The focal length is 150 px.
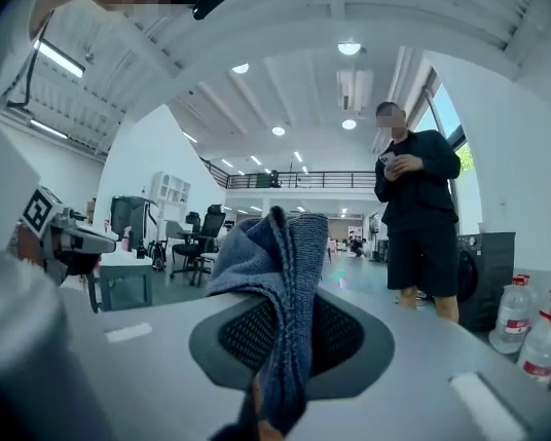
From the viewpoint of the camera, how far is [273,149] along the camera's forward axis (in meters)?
7.211

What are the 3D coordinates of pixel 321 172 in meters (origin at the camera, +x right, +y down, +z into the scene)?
(1.993, -2.132, 6.421)

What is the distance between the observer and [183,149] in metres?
3.997

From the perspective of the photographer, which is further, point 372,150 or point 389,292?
point 372,150

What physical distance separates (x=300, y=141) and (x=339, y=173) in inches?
96.38

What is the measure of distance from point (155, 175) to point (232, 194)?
13.954 feet

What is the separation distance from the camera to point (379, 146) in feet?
16.653

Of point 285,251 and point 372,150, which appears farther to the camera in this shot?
point 372,150

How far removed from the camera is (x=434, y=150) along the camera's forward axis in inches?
21.39

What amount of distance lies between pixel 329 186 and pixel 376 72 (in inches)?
174.65

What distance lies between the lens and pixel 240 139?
7603 mm

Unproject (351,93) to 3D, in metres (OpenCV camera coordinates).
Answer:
(2.209, -3.898, 3.495)

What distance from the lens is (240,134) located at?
296.64 inches

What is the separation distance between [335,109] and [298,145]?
2.384 metres

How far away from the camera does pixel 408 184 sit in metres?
0.669

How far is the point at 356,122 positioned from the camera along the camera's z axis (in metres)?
4.624

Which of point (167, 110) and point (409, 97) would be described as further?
point (167, 110)
